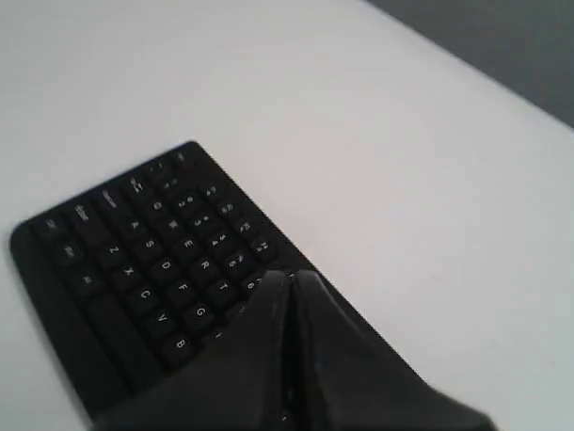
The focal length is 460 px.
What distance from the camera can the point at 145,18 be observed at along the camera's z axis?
0.461 m

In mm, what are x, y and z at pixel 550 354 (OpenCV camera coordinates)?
(163, 86, 295)

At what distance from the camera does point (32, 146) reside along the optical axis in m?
0.347

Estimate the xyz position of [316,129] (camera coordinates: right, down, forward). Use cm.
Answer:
(2.5, -7.4, 39.3)

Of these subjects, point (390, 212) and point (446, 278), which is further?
point (390, 212)

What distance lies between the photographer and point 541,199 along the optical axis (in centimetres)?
37.3

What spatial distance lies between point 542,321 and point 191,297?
226 millimetres

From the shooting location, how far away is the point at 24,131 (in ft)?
1.163

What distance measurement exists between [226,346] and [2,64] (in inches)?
16.68

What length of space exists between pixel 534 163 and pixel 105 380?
0.363 m

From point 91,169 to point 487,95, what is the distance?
361mm

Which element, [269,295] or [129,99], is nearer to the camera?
[269,295]

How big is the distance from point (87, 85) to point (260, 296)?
1.178 ft

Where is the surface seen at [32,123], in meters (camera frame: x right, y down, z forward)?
(-0.198, -0.071, 0.360)

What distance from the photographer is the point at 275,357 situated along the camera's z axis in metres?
0.076

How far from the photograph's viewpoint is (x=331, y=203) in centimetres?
34.7

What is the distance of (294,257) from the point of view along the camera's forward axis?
0.295m

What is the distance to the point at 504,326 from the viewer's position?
304mm

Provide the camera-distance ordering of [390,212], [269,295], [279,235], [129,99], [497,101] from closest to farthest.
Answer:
[269,295], [279,235], [390,212], [129,99], [497,101]

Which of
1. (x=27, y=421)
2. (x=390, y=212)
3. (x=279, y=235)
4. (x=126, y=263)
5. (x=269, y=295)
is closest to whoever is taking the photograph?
(x=269, y=295)

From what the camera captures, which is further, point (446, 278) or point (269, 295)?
point (446, 278)

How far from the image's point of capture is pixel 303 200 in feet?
1.135

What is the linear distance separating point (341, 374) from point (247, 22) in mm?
468
